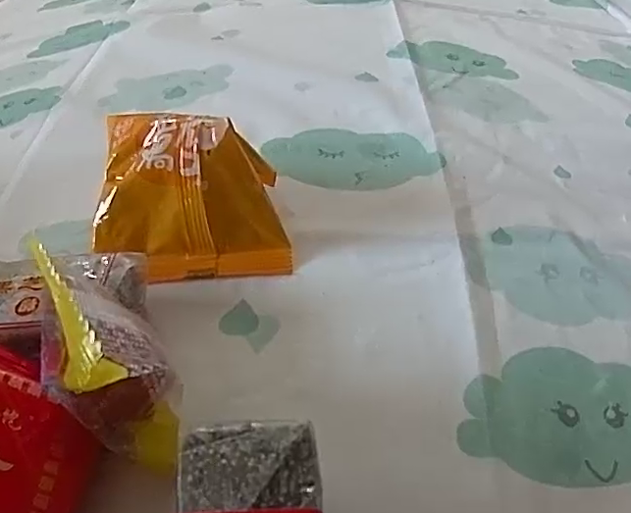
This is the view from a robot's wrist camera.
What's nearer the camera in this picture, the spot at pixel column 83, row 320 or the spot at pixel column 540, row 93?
the spot at pixel column 83, row 320
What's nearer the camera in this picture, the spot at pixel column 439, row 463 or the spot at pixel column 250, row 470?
the spot at pixel column 250, row 470
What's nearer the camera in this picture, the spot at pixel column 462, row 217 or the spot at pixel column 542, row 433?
the spot at pixel column 542, row 433
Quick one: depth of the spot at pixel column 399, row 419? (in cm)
15.0 cm
